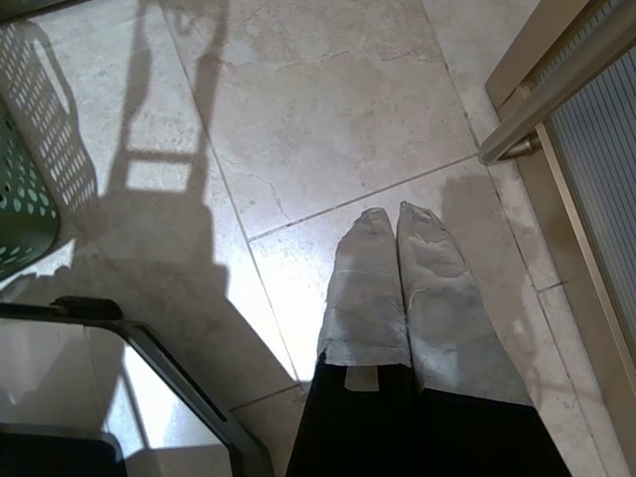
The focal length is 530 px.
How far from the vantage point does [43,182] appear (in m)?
0.70

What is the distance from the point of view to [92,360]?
1.525 feet

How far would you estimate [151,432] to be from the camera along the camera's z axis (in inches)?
18.27

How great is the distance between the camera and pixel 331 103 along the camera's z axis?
704 mm

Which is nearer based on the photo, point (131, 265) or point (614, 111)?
point (614, 111)

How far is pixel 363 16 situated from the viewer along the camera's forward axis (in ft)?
2.31

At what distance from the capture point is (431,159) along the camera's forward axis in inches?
27.23

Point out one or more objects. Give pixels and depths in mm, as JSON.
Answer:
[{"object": "floor", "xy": [315, 94], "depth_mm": 705}]

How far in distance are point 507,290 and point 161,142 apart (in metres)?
0.49

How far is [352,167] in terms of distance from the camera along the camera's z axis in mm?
698

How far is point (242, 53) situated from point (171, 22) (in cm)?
10.2

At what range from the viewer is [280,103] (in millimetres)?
708

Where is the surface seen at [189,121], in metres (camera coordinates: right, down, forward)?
(-0.161, -0.151, 0.715)

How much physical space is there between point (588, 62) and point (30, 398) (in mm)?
499

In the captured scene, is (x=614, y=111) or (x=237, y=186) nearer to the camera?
(x=614, y=111)

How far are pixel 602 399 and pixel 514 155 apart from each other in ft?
1.11

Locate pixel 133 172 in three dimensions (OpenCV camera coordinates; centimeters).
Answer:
(-23.3, -8.4, 71.7)

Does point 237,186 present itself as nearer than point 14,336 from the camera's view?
No
